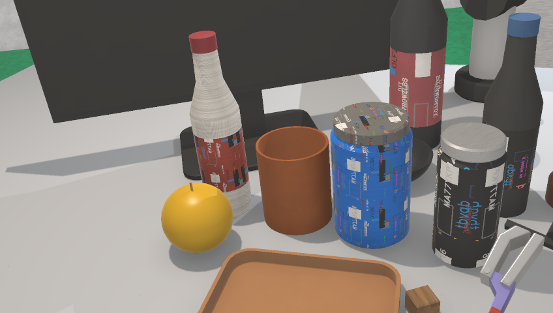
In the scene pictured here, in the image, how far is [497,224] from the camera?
0.553m

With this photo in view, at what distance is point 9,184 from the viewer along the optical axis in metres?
0.821

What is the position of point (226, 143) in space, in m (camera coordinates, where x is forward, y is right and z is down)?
(0.640, -0.059, -0.016)

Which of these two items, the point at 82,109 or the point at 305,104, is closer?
the point at 82,109

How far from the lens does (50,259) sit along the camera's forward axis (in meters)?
0.651

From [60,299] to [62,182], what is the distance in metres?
0.265

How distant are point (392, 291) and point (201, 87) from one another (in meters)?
0.305

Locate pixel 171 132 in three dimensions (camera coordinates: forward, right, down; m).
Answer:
(0.928, -0.181, -0.042)

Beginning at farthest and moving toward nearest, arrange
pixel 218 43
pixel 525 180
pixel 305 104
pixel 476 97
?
1. pixel 305 104
2. pixel 476 97
3. pixel 218 43
4. pixel 525 180

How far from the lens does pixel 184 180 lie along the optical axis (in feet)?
2.569

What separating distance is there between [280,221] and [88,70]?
350 mm

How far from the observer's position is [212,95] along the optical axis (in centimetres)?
61.8

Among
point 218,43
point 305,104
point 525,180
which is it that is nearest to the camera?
point 525,180

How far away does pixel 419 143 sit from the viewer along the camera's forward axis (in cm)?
74.6

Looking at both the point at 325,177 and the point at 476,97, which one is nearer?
the point at 325,177

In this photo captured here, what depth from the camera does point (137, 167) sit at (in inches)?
32.62

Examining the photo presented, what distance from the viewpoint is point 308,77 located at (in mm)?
823

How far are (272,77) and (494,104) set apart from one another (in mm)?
337

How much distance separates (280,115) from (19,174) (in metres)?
0.427

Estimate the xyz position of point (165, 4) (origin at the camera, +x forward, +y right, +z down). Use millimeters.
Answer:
(732, -150, -206)

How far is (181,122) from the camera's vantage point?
959 mm

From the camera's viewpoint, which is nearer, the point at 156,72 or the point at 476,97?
the point at 156,72

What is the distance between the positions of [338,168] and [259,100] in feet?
0.953
